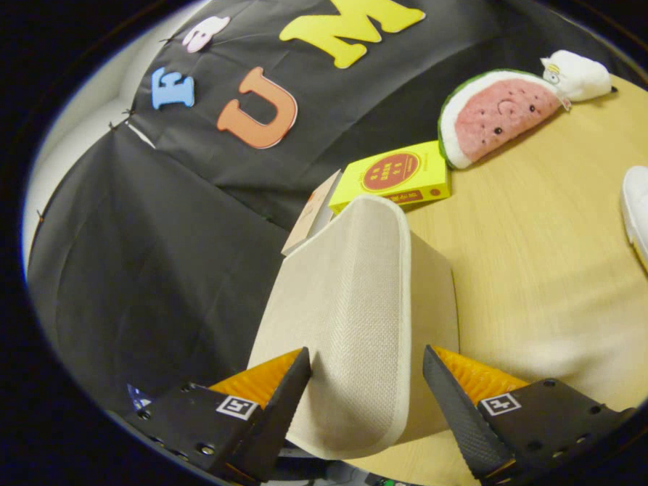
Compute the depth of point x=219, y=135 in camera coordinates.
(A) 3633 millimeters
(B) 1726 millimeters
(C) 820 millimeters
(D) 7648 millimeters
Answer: C
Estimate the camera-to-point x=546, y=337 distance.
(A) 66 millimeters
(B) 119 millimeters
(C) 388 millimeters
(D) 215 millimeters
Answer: B
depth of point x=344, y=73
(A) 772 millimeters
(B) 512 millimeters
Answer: B
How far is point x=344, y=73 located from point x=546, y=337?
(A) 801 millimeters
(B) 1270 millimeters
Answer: A
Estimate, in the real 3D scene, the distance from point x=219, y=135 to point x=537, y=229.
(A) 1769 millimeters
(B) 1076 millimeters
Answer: B
